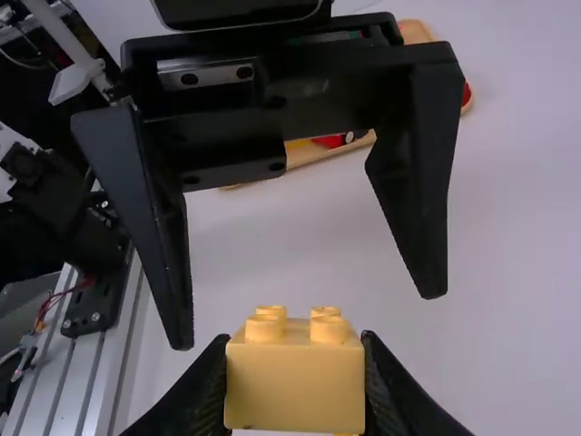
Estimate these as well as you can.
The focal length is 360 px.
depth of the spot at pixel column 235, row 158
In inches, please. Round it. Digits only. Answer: 6
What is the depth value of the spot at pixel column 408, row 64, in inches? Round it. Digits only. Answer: 5
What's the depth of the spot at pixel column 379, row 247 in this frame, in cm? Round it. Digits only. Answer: 38
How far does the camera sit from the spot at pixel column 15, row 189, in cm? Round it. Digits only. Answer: 32
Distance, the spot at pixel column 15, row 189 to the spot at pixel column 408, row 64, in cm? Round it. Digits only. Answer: 35
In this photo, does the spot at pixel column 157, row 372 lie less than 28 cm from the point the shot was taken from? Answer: No
